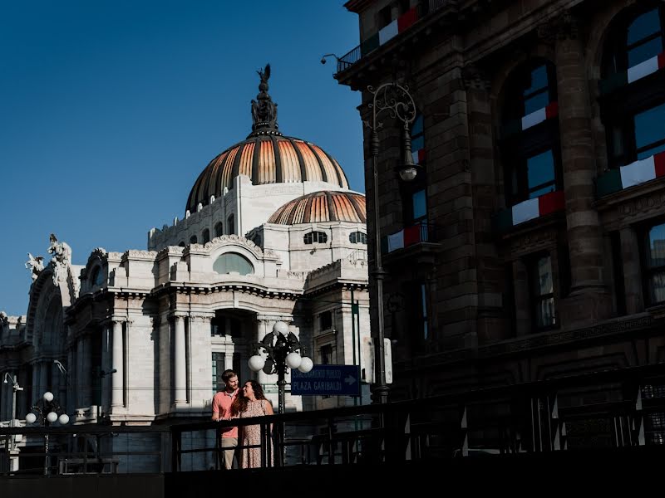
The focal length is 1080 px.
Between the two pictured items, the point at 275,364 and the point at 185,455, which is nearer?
the point at 275,364

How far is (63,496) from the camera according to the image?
17502 mm

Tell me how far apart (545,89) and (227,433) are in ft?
59.3

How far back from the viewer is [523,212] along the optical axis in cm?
3136

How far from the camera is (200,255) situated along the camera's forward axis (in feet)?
244

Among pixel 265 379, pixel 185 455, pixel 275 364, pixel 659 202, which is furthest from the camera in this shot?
pixel 265 379

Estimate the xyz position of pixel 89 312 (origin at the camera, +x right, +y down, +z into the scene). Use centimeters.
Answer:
(-1774, 464, 7863)

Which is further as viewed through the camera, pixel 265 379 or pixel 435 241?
pixel 265 379

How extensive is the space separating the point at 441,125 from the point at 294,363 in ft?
29.0

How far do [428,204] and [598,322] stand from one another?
816cm

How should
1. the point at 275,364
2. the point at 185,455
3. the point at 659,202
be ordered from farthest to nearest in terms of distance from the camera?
the point at 185,455
the point at 275,364
the point at 659,202

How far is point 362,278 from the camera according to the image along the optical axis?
242 feet

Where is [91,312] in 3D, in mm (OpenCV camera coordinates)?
(-17433, 4607, 78069)

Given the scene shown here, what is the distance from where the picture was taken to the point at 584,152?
29122mm

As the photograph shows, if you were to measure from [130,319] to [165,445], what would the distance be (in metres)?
56.4

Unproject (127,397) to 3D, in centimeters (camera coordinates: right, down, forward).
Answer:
(-1376, 997, 7238)

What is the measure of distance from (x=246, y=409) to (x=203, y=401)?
54422mm

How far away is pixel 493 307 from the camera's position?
105 ft

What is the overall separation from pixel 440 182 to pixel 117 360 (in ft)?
147

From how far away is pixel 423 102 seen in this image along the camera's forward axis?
114ft

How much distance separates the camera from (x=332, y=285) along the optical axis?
74.2 meters

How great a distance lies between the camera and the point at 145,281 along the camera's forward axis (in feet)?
246

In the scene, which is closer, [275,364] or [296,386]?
[296,386]
